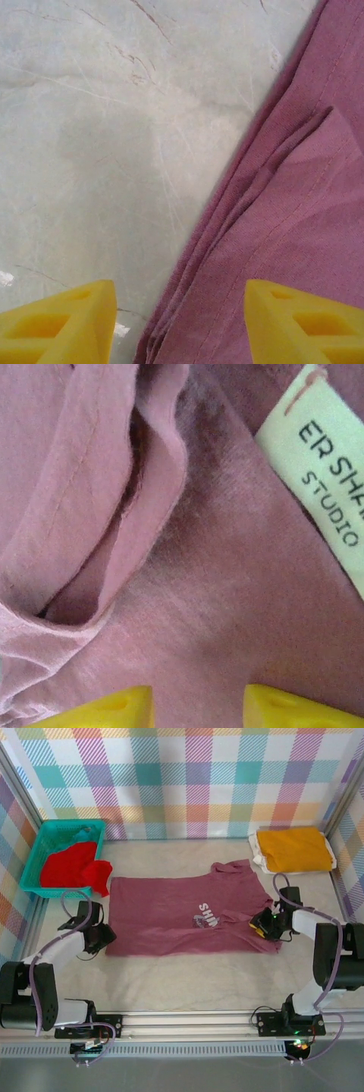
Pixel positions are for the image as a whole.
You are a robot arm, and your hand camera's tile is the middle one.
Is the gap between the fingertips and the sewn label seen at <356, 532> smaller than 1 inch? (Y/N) N
